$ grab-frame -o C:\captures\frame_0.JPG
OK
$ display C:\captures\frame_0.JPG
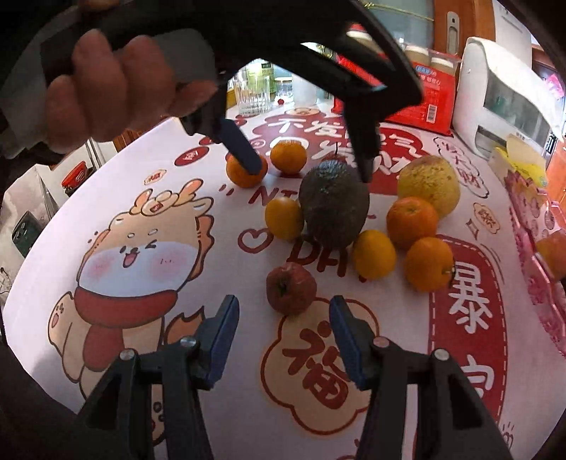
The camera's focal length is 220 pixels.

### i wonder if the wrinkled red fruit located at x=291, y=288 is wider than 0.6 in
Yep.

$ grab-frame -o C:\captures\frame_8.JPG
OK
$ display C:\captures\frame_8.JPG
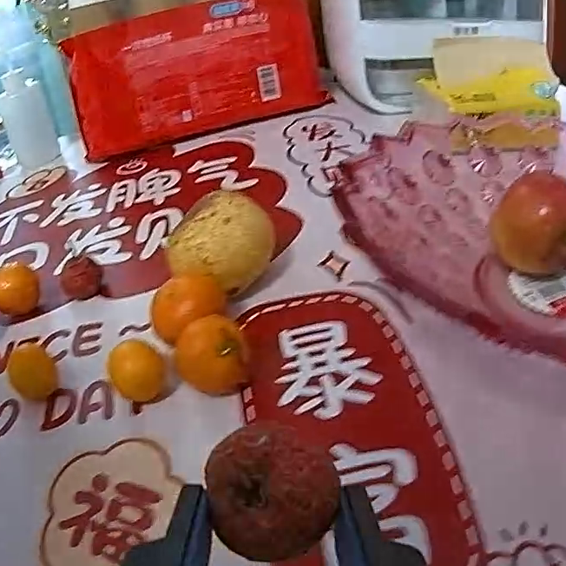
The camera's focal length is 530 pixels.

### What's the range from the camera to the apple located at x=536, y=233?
Somewhere near 11.1 in.

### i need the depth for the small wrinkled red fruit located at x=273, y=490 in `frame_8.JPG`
The depth is 4.3 in.

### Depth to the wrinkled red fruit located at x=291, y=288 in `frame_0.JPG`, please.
About 4.8 in from the camera.

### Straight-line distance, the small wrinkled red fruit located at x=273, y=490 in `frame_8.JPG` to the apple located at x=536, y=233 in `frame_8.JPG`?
Best guess: 10.1 in.

